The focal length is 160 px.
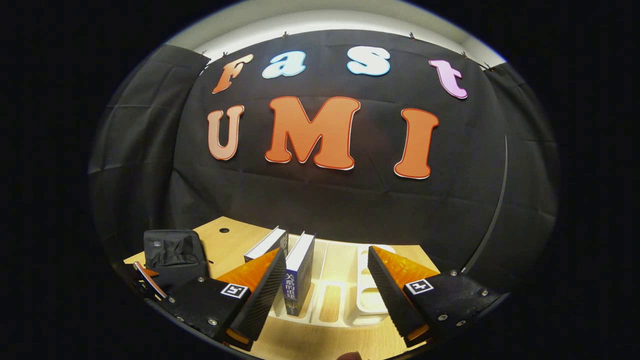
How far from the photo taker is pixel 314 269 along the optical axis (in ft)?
1.34

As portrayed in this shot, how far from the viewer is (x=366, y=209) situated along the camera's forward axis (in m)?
0.60

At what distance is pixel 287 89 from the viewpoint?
54.3cm

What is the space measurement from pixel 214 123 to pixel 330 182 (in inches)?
27.56

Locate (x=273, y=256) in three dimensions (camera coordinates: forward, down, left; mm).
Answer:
(125, 73, 43)

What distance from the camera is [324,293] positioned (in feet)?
1.17

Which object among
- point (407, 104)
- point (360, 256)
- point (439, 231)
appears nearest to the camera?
point (360, 256)

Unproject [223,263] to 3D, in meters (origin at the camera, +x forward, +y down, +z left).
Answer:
(0.417, 0.314, 0.344)

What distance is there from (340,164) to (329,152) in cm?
6.6

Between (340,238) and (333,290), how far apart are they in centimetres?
32.2

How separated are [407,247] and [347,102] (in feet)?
2.39

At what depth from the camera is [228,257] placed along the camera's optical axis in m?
0.46

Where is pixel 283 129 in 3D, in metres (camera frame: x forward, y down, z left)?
(0.581, -0.241, 0.150)

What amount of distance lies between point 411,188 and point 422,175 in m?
0.07

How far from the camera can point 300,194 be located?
647 millimetres

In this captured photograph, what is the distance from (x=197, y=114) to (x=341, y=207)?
1.02 metres

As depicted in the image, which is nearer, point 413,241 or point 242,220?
point 413,241

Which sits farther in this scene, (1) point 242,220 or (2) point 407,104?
(1) point 242,220

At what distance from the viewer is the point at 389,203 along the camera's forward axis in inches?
22.77

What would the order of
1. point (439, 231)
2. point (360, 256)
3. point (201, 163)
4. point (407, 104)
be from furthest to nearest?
point (201, 163) → point (439, 231) → point (407, 104) → point (360, 256)

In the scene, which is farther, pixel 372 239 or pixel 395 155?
pixel 372 239

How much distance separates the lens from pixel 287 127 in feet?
1.89

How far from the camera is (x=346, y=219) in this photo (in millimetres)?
638
